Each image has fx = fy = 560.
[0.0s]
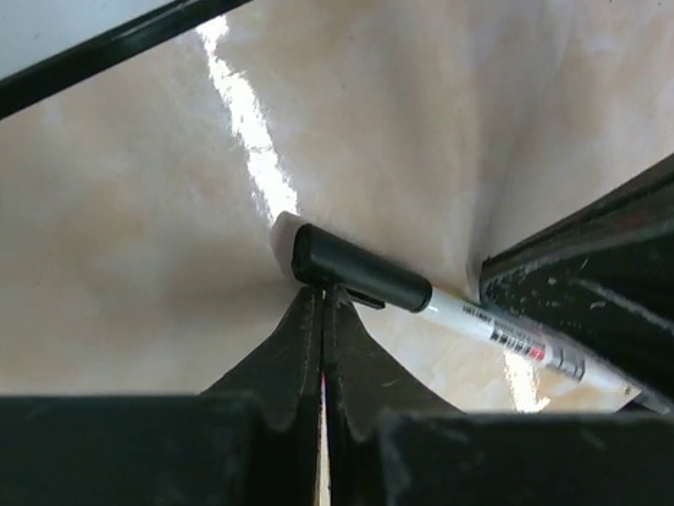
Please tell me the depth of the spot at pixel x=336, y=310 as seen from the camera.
Roughly 124 millimeters.
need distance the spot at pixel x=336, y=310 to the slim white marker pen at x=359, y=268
24 millimeters
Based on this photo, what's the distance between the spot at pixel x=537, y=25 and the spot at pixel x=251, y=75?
My estimate is 91 millimeters.
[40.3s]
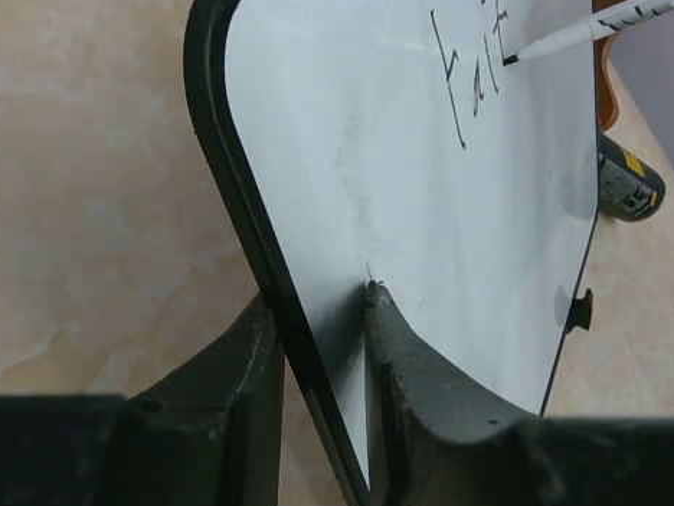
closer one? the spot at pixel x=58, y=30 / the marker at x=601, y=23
The nearer one is the marker at x=601, y=23.
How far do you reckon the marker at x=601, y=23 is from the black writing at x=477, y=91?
Just about 64 millimeters.
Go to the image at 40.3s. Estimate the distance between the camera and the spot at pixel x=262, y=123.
Maybe 112 millimeters.
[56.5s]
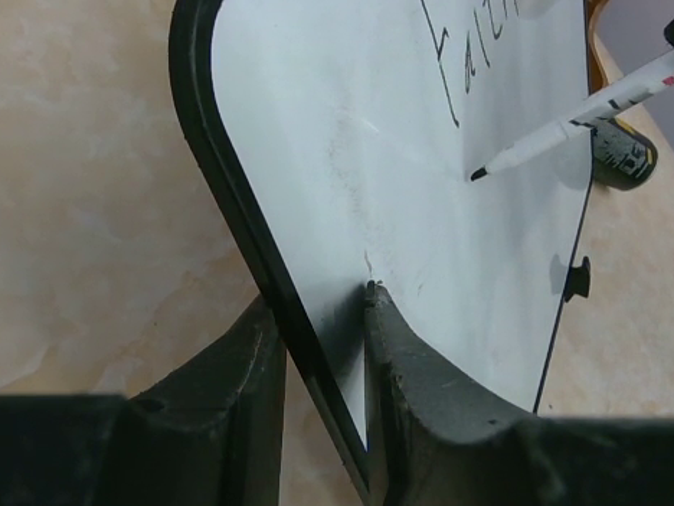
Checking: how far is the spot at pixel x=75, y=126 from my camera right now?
The depth is 271 millimeters.
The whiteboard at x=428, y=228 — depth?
Maybe 181 millimeters.
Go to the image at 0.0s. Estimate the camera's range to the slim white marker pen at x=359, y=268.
Estimated at 146 millimeters.
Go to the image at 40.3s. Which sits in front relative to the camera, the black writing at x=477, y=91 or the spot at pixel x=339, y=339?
That's the spot at pixel x=339, y=339.
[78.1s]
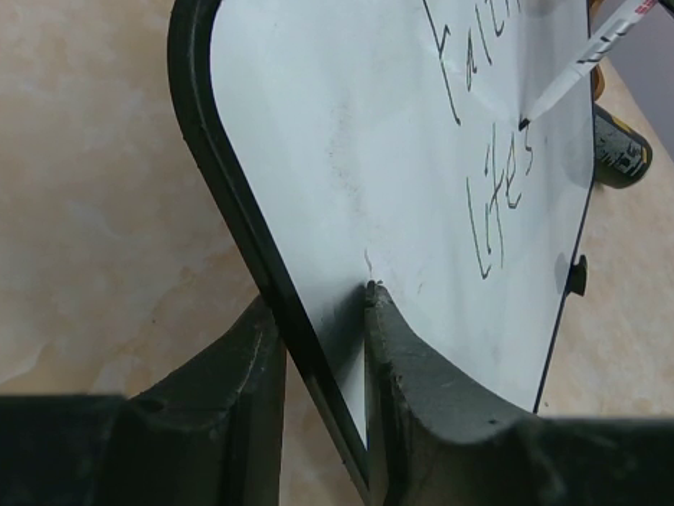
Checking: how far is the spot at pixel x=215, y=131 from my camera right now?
Somewhere near 93 millimeters.
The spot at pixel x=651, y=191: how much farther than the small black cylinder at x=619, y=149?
Roughly 135 millimeters.
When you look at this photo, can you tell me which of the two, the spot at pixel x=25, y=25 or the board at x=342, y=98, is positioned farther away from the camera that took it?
The spot at pixel x=25, y=25, I'd say.
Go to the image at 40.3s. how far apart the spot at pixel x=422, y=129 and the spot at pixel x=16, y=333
Estimated: 179 millimeters.
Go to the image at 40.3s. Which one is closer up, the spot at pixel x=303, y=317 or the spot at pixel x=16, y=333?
That would be the spot at pixel x=303, y=317.
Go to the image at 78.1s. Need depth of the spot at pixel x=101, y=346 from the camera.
It's 235 millimeters away.
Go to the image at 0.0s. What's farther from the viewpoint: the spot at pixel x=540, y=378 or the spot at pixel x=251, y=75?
I'd go with the spot at pixel x=540, y=378.
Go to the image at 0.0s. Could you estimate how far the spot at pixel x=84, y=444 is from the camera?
Depth: 33 millimeters.
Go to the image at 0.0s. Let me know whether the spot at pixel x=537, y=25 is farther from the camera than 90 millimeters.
yes
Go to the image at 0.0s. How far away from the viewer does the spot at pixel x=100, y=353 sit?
The camera is 129 millimeters from the spot at pixel x=100, y=353.
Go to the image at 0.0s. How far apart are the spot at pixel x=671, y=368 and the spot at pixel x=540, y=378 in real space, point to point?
approx 73 millimeters
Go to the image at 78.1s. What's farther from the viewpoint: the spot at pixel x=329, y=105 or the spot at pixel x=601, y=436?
The spot at pixel x=329, y=105 is further away.
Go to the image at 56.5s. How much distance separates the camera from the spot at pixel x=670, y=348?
It's 518 millimeters away.
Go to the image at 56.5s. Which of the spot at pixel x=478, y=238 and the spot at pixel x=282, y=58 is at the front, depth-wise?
The nearer one is the spot at pixel x=282, y=58.
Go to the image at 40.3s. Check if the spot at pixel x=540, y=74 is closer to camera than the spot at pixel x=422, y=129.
no
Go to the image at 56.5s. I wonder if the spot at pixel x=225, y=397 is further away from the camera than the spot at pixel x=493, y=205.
no
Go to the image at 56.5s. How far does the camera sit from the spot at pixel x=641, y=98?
The spot at pixel x=641, y=98 sits about 186 millimeters away.
